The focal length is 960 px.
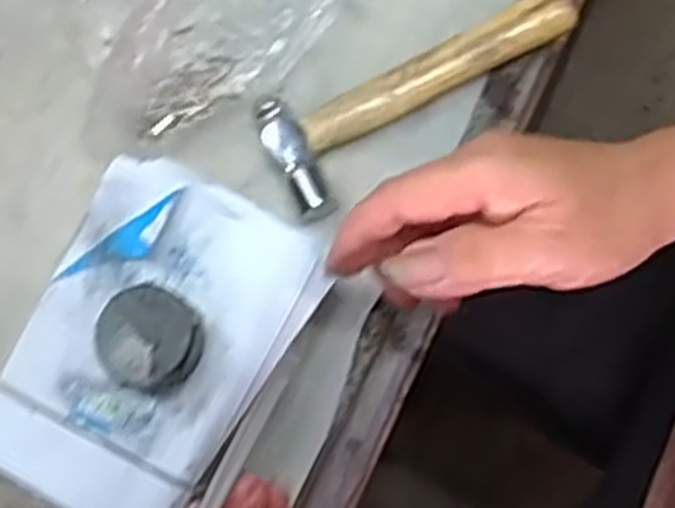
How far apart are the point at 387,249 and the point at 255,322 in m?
0.073

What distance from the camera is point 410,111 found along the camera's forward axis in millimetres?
438

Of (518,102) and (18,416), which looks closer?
(18,416)

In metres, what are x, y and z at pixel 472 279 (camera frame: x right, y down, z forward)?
(0.046, 0.009, 0.327)

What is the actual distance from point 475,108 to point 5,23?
0.234m

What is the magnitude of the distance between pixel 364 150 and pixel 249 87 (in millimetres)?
66

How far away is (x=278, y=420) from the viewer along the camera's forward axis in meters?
0.429

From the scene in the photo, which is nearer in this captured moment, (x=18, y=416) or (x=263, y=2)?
(x=18, y=416)

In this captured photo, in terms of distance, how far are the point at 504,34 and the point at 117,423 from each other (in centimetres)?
23.6

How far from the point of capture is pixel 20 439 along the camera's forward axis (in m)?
0.394

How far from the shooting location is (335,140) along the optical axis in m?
0.438

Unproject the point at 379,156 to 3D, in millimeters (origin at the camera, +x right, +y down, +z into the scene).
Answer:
(20, -45, 439)

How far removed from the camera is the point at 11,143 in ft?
1.532

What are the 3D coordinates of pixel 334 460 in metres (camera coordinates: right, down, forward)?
(-0.001, 0.087, 0.419)

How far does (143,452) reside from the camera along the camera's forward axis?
1.273 feet

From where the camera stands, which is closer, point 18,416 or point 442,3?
point 18,416

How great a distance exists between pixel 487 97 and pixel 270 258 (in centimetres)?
13.2

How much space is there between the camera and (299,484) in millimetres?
415

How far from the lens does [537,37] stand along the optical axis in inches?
17.00

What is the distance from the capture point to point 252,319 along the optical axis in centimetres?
39.6

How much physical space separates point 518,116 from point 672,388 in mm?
197
